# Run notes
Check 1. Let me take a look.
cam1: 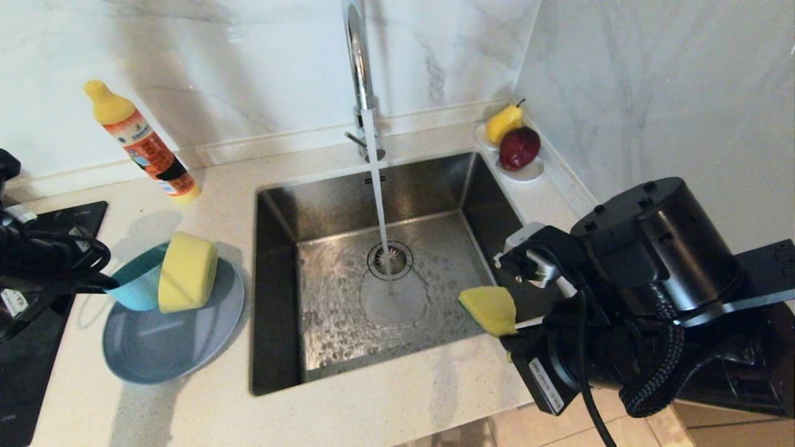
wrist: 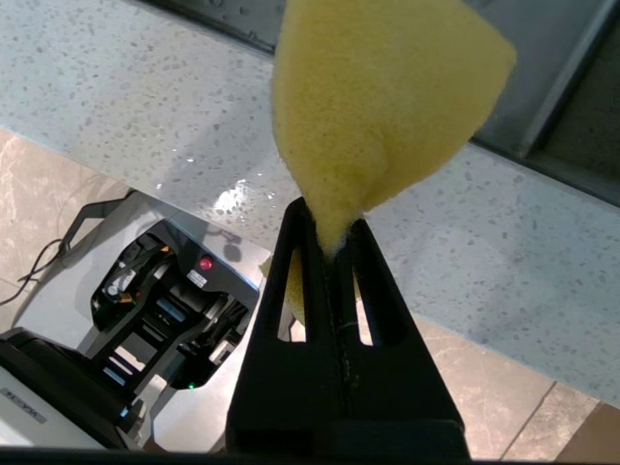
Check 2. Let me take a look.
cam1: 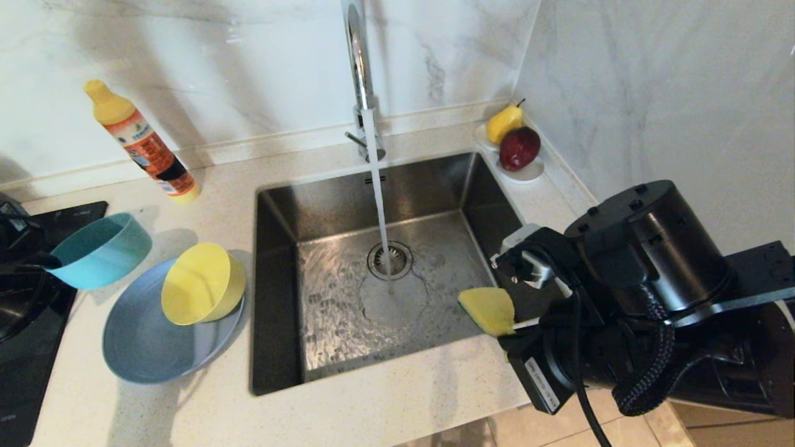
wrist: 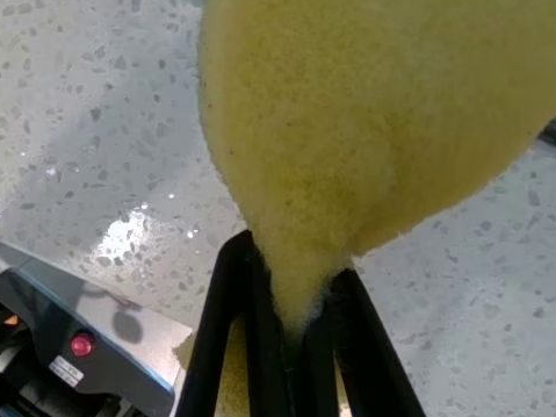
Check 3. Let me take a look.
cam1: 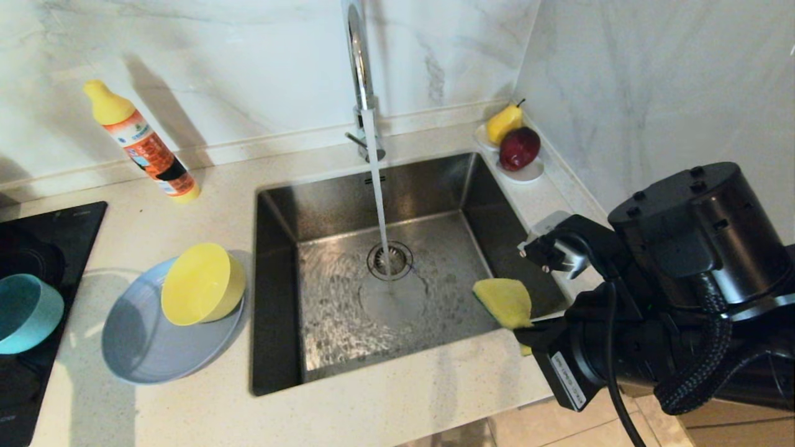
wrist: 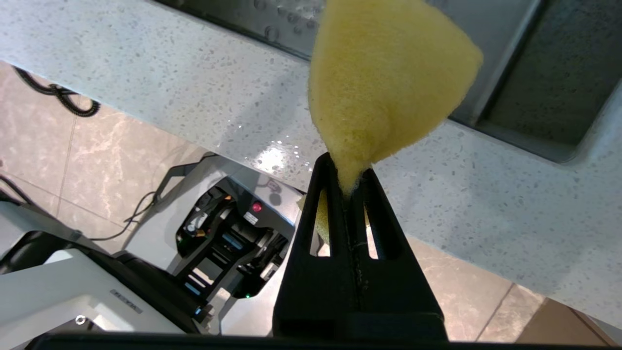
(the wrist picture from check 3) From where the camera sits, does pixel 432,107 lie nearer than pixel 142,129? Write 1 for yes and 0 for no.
1
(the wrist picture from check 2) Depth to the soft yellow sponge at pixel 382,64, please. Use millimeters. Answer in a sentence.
The z-distance from the camera to the soft yellow sponge at pixel 382,64 is 110 millimetres.
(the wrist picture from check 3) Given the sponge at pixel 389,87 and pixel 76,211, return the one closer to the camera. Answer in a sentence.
Of the two, the sponge at pixel 389,87 and pixel 76,211, the one nearest the camera is the sponge at pixel 389,87.
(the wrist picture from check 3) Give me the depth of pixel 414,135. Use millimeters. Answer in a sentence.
The scene depth at pixel 414,135 is 114 millimetres.
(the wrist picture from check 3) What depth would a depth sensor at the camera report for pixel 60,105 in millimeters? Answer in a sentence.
The range from the camera to pixel 60,105 is 1297 millimetres.
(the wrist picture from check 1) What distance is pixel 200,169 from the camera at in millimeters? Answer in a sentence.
Looking through the camera, pixel 200,169 is about 257 millimetres away.
